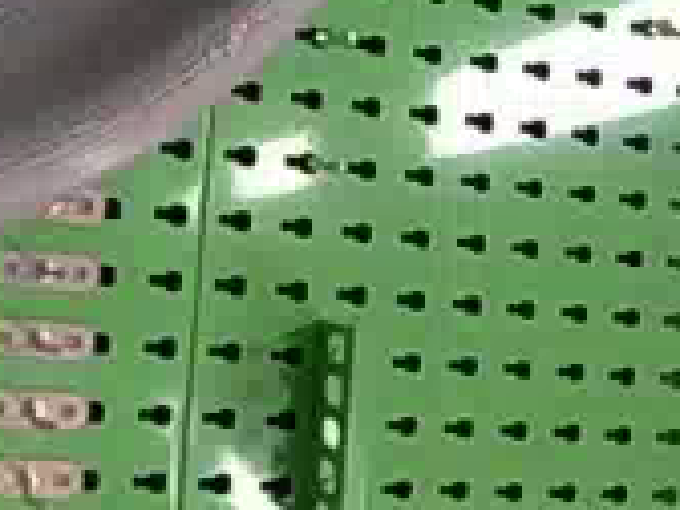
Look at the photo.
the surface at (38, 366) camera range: 23.7 in
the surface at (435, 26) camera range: 28.5 in
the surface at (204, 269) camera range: 25.6 in
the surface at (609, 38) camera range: 30.9 in
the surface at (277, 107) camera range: 26.5 in
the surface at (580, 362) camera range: 30.3 in
